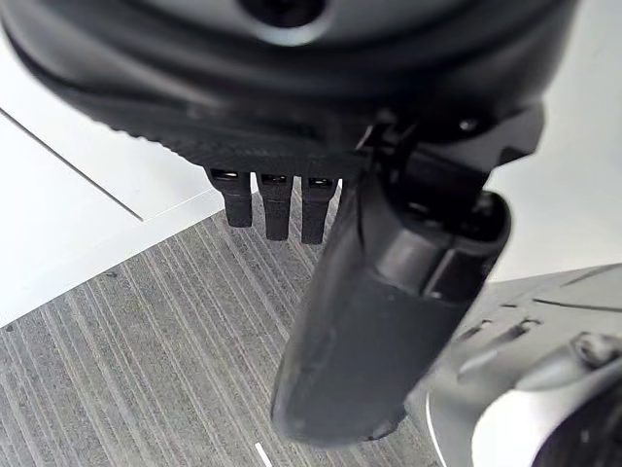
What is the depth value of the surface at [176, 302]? Roughly 24.1 inches from the viewpoint.
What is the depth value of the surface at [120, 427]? Roughly 21.5 inches from the viewpoint.
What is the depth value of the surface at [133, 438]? Roughly 21.4 inches from the viewpoint.
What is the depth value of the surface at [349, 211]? Roughly 2.2 inches from the viewpoint.
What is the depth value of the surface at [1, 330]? Roughly 22.7 inches from the viewpoint.
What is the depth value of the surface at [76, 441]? Roughly 21.1 inches from the viewpoint.
